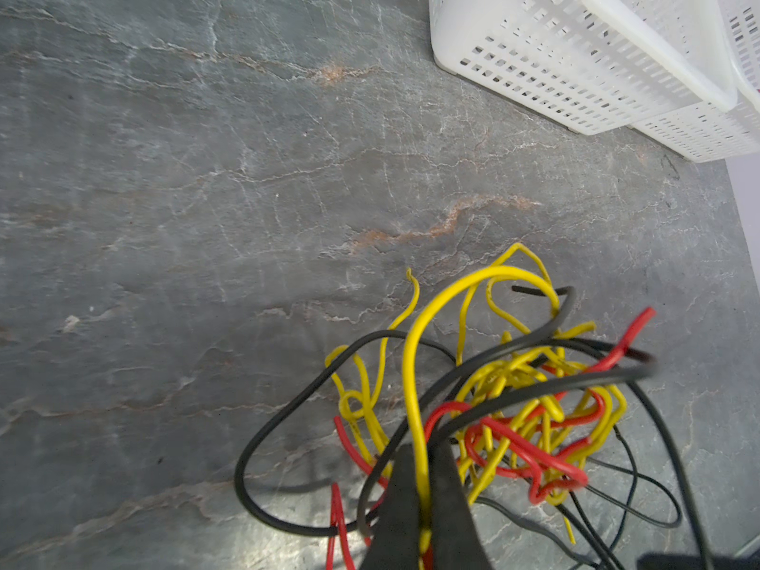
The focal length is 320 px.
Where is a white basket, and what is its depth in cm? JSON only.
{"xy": [602, 64], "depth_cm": 21.6}
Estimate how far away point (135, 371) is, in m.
0.127
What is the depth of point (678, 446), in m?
0.305
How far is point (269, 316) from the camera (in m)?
0.154
